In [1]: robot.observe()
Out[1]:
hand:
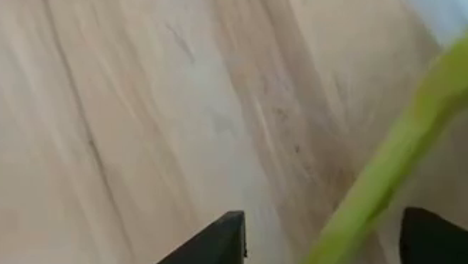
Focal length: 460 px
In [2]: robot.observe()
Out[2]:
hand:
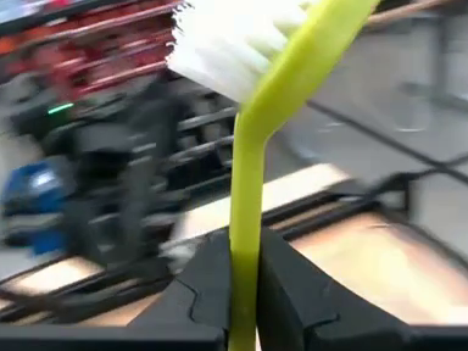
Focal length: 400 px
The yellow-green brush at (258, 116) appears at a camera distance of 8.4 cm.
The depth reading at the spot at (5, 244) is 33.7 cm.
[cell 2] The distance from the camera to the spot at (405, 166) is 228.0 cm.
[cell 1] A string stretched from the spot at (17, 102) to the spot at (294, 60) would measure 9.2 cm.
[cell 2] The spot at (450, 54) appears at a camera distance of 272.1 cm.
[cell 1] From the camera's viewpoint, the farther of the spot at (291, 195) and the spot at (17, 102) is the spot at (17, 102).
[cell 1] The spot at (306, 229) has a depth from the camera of 11.1 cm.
